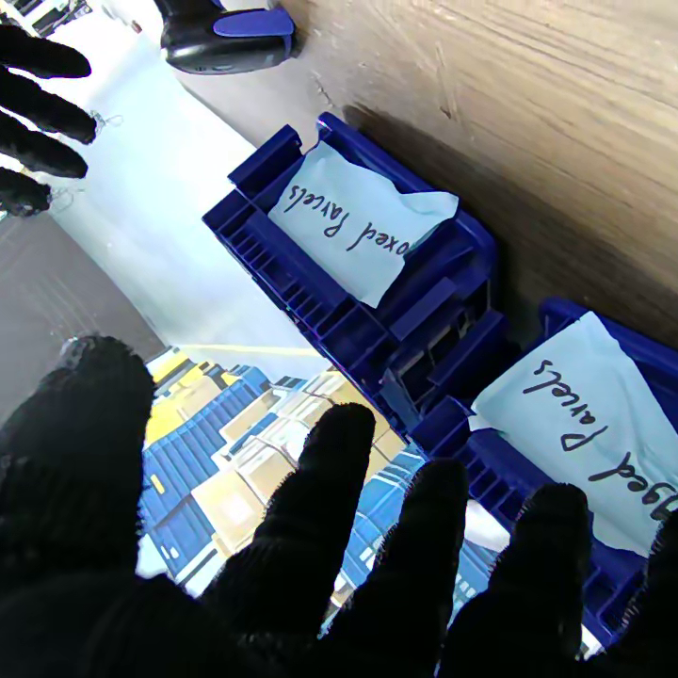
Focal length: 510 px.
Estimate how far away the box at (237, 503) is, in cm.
60.6
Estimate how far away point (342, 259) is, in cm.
37.6
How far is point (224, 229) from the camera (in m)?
0.41
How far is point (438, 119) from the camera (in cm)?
32.1
